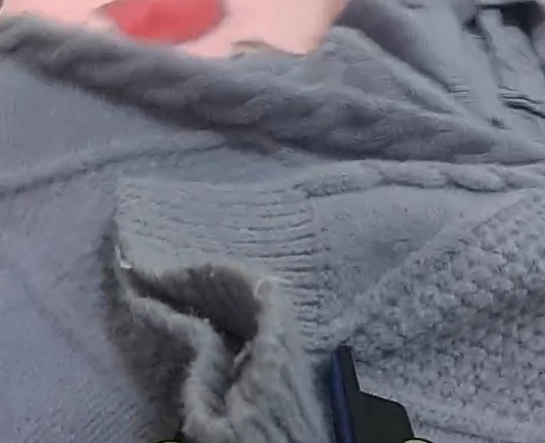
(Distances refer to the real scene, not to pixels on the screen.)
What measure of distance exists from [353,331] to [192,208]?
6.0 cm

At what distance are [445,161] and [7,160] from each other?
6.06 inches

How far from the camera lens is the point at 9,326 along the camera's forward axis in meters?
0.11

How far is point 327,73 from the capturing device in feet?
0.62

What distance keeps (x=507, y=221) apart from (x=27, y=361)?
143 mm

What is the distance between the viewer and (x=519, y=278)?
0.12 m

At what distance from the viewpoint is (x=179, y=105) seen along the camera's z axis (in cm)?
15.6

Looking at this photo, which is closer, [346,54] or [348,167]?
[348,167]

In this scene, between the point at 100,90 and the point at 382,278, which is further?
the point at 100,90

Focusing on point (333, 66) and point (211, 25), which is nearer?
point (333, 66)

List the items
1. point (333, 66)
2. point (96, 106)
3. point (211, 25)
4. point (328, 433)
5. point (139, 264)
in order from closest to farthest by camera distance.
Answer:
1. point (328, 433)
2. point (139, 264)
3. point (96, 106)
4. point (333, 66)
5. point (211, 25)

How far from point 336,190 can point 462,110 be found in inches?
3.67

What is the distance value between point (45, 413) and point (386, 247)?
10.4cm

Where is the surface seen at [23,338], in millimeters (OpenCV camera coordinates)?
(-66, 30, 108)

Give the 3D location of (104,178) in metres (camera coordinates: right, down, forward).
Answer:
(-0.054, -0.014, 0.143)

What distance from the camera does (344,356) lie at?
111 millimetres

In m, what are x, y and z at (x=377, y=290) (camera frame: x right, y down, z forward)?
(0.029, 0.019, 0.126)

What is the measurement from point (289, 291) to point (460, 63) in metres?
0.18

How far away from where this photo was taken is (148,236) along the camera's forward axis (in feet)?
0.43

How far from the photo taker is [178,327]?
0.371 ft

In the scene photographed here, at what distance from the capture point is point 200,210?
0.14m

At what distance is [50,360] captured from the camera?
0.11m

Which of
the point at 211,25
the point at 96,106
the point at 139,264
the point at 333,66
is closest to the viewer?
the point at 139,264
